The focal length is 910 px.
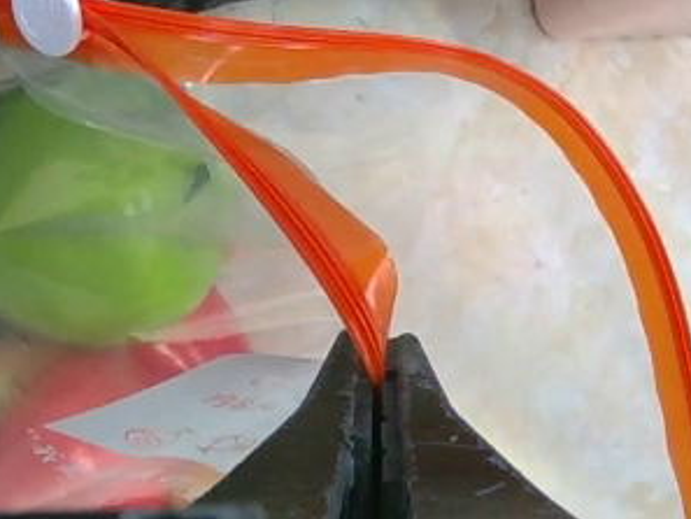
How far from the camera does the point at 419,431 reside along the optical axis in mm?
102

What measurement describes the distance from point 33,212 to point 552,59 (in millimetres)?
346

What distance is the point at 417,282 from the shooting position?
0.45 meters

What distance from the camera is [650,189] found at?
21.63 inches

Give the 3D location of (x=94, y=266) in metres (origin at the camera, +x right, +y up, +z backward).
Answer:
(-0.076, -0.002, -0.279)

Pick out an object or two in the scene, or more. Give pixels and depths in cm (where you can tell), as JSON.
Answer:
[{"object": "green fruit", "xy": [75, 229], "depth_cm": 27.6}, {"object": "zipper", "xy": [552, 126]}]

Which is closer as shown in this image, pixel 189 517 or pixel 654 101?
pixel 189 517

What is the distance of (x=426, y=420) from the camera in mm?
105

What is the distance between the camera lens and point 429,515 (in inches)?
3.07

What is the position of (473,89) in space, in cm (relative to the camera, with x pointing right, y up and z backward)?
(7.0, 9.2, -49.1)

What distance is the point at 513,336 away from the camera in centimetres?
47.1

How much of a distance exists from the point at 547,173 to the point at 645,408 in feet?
0.47

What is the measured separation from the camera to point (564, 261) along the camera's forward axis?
0.50 metres

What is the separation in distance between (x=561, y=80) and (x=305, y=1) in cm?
17.0

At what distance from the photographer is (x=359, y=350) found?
13.1 centimetres

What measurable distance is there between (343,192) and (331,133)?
2.9cm
